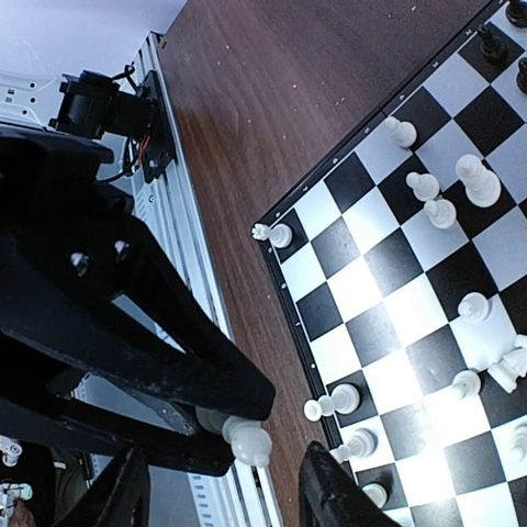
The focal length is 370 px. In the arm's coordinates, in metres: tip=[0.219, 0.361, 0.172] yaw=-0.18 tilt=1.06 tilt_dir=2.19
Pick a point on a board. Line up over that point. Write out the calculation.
Board: at (372, 282)
Where the gripper would land: (423, 392)
Gap right in the image: about -0.028 m
Gap up in the image: about 0.067 m
Image right, in the arm's axes = (cos(yaw), sin(yaw)) = (cos(-0.18), sin(-0.18)) = (0.984, -0.179)
Image up, in the arm's axes = (-sin(yaw), cos(yaw)) = (0.179, 0.984)
Move = gap right * image right + gap up * image up = -0.028 * (0.984, -0.179) + 0.067 * (0.179, 0.984) = (-0.016, 0.071) m
New position = tip + move = (0.219, 0.361) + (-0.016, 0.071) = (0.203, 0.432) m
Distance to move = sqrt((-0.016)^2 + 0.071^2) = 0.073 m
Lined up already (within 0.02 m)? 0.073 >= 0.02, so no
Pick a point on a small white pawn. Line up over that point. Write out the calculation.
Small white pawn: at (280, 235)
Where the gripper would land: (423, 392)
Gap right in the image: about -0.095 m
Gap up in the image: about 0.112 m
Image right, in the arm's axes = (cos(yaw), sin(yaw)) = (cos(-0.18), sin(-0.18)) = (0.984, -0.179)
Image up, in the arm's axes = (-sin(yaw), cos(yaw)) = (0.179, 0.984)
Move = gap right * image right + gap up * image up = -0.095 * (0.984, -0.179) + 0.112 * (0.179, 0.984) = (-0.073, 0.127) m
New position = tip + move = (0.219, 0.361) + (-0.073, 0.127) = (0.146, 0.488) m
Distance to move = sqrt((-0.073)^2 + 0.127^2) = 0.146 m
Lined up already (within 0.02 m)? 0.146 >= 0.02, so no
